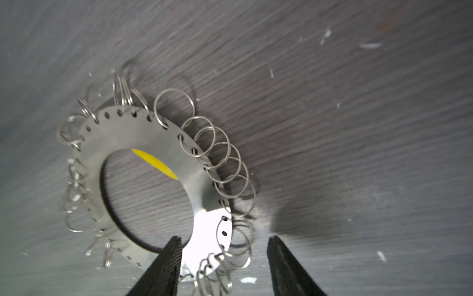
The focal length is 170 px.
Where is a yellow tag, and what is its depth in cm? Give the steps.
Location: (148, 157)
Edge pixels: (136, 149), (177, 178)
Size in the image = √((177 - 136)² + (178 - 149)²) = 50 px
True size ≈ 3.7 cm
Distance = focal length · true size / size in the image = 170 · 3.7 / 50 = 12.6 cm
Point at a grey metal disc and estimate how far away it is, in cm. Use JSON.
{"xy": [125, 132], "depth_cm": 12.1}
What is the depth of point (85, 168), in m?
0.145
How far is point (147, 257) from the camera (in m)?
0.148
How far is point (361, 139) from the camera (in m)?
0.078
